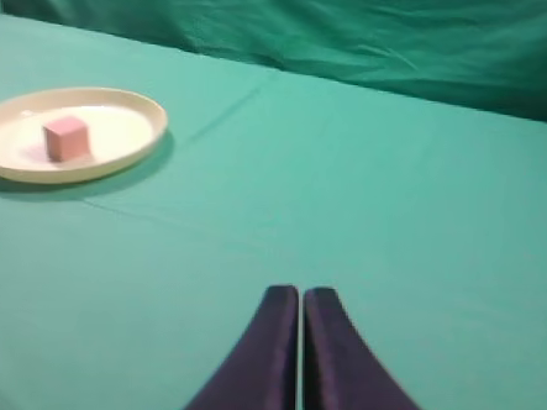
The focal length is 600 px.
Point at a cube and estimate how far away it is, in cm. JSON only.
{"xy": [66, 136], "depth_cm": 56.2}
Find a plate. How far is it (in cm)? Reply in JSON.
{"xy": [127, 127], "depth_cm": 63.4}
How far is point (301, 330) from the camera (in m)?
0.102
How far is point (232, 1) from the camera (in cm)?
82.9
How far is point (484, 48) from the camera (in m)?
0.707
